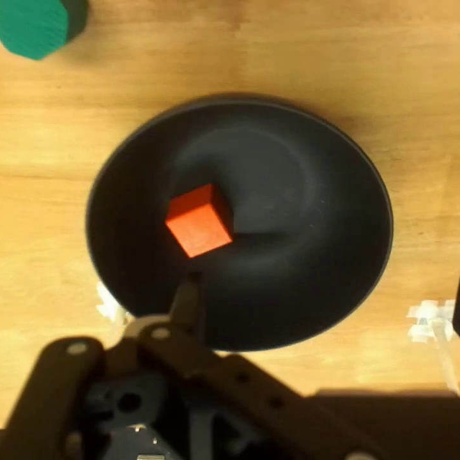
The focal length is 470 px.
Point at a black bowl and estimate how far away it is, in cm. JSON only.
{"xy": [295, 192], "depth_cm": 31.1}
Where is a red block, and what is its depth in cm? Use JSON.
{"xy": [199, 225], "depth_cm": 28.3}
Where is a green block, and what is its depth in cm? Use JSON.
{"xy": [32, 25], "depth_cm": 22.1}
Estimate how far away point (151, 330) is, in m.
0.115
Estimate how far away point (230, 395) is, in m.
0.086
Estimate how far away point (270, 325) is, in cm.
30.7
